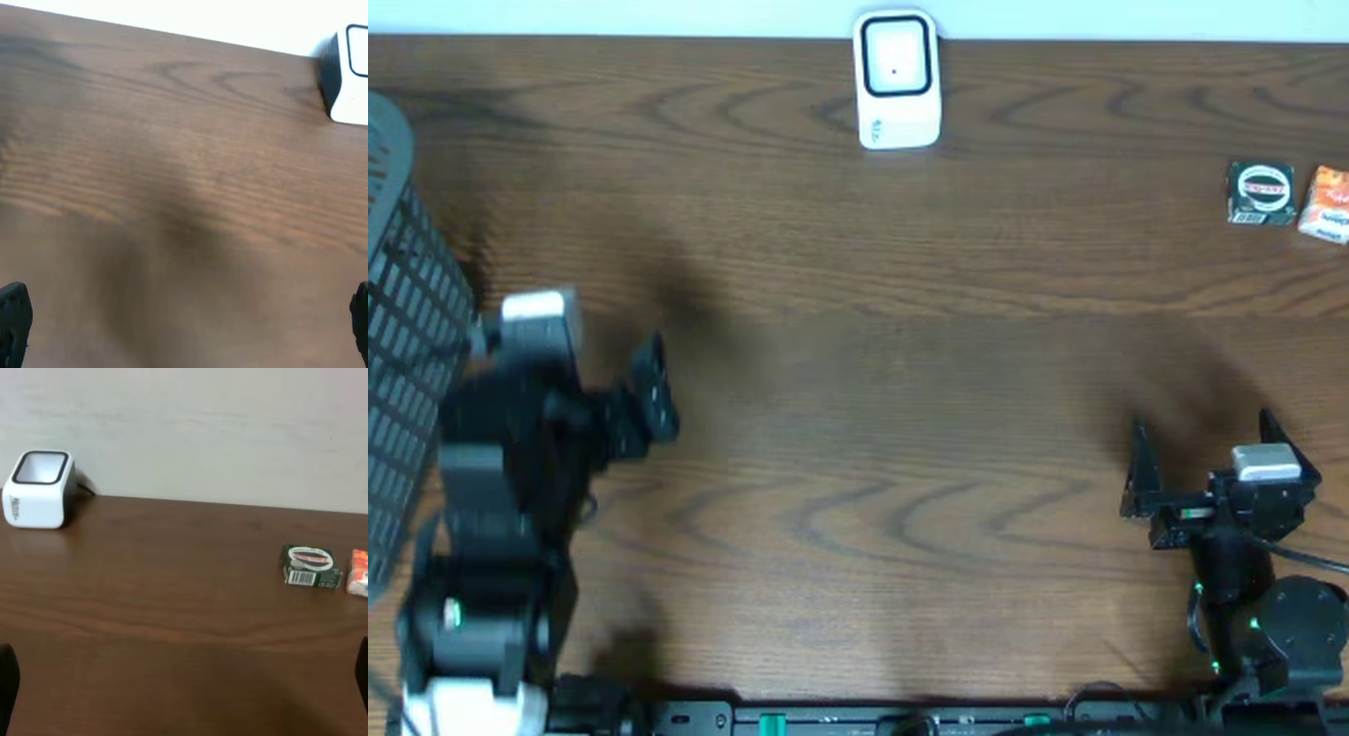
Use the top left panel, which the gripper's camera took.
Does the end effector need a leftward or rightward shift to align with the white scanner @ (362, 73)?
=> Going by the photo, right.
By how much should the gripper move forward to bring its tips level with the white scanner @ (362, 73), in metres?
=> About 0.366 metres, forward only.
